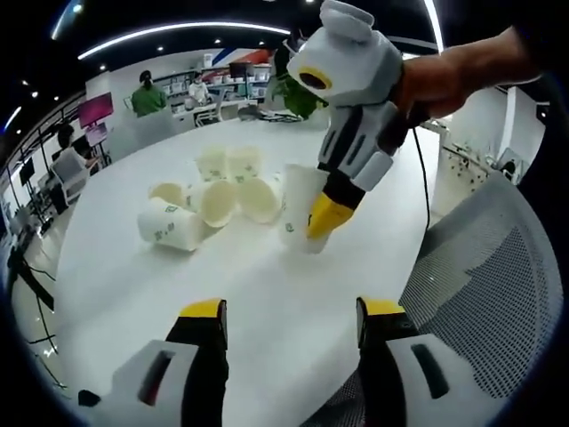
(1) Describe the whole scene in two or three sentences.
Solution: Several white paper cups sit on a large white table, and a hand-held gripper with yellow tips reaches in from the upper right to one of them. Two more yellow-tipped fingers appear at the bottom edge of the view. Behind the table is an office-like room with people, monitors, shelves and bright strip lights on a dark ceiling.
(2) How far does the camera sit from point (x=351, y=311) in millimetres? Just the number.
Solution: 177
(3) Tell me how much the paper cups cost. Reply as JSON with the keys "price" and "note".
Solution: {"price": null, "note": "The price of the cups can't be told from the photo."}
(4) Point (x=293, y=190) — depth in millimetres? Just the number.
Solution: 173
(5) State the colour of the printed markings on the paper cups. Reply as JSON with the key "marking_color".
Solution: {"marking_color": "green"}
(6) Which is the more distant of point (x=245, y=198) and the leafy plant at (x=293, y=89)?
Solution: leafy plant at (x=293, y=89)
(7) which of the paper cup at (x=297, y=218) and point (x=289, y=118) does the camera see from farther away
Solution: point (x=289, y=118)
